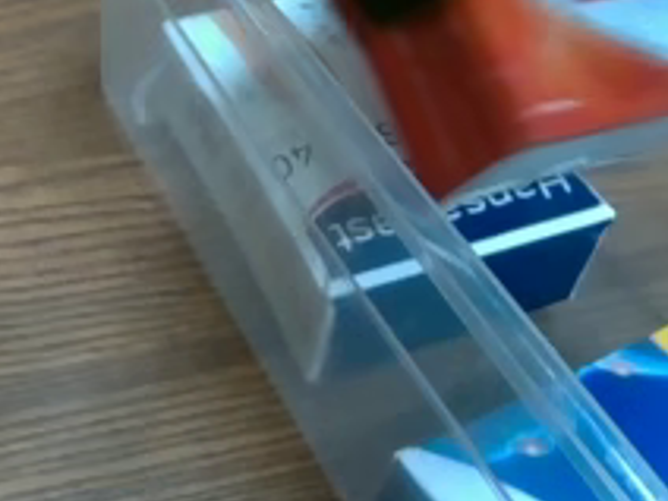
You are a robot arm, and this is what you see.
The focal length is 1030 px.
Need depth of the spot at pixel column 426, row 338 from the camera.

Close to 8in.

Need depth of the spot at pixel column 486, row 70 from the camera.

Close to 7in.

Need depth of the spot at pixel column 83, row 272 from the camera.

Close to 11in.

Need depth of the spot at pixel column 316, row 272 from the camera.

Close to 9in.

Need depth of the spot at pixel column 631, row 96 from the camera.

Close to 7in.

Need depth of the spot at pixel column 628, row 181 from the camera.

Close to 13in.

